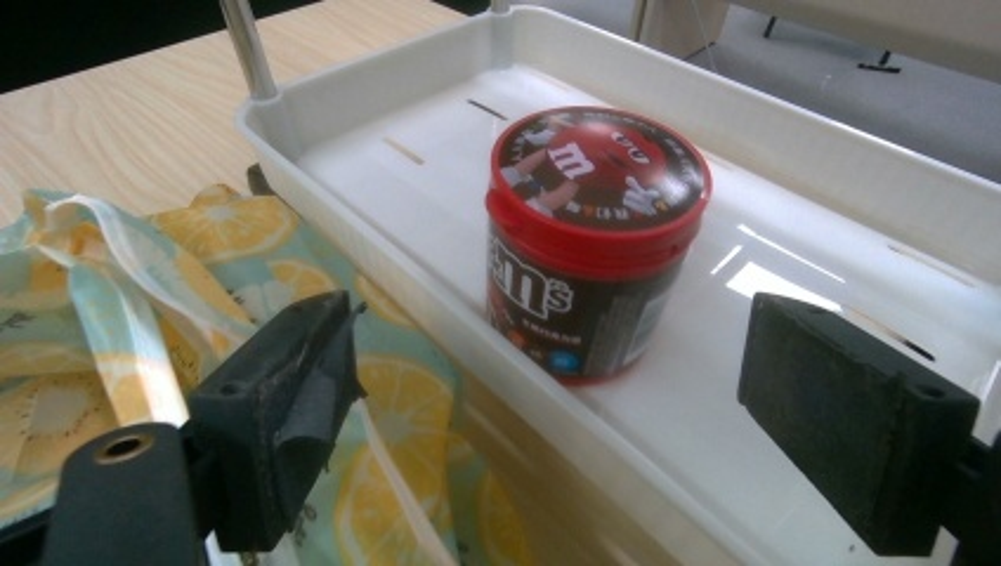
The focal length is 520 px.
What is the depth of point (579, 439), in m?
0.15
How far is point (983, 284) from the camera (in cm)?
22.4
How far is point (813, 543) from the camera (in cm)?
15.6
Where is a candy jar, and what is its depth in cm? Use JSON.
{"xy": [596, 241], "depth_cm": 13.2}
